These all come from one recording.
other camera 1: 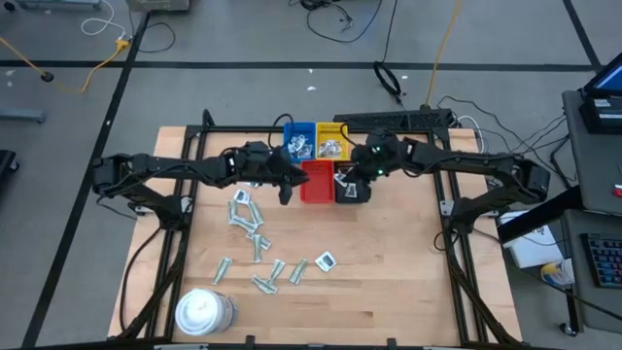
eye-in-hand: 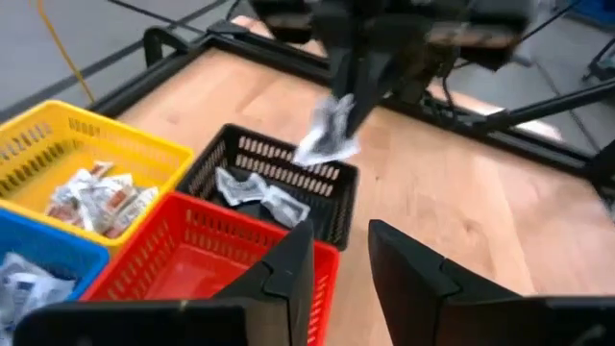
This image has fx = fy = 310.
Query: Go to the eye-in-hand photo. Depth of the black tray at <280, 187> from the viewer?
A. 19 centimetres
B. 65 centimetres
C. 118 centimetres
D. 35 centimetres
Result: D
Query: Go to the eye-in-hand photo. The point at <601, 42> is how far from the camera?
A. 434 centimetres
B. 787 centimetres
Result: A
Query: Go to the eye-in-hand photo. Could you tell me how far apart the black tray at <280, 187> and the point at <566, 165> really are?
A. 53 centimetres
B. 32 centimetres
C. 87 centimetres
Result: A
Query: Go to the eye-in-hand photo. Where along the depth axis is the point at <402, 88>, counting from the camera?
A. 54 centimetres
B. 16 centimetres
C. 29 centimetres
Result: A
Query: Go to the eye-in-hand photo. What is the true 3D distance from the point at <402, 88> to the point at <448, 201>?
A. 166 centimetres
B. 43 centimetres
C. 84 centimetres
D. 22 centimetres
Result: D
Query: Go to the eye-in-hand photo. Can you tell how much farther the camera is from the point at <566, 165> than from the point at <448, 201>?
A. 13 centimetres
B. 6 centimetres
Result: A
